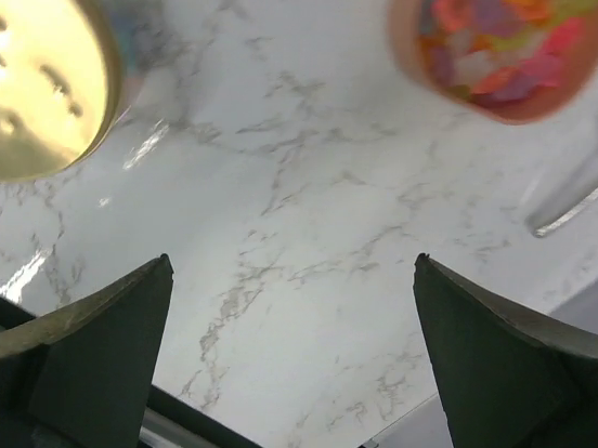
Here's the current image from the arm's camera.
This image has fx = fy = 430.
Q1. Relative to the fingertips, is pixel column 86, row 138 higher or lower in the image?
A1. higher

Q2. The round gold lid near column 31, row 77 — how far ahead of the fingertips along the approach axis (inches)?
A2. 1.9

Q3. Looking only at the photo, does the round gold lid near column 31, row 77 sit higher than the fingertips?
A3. yes

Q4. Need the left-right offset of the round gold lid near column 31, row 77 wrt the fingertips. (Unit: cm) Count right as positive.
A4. -9.0

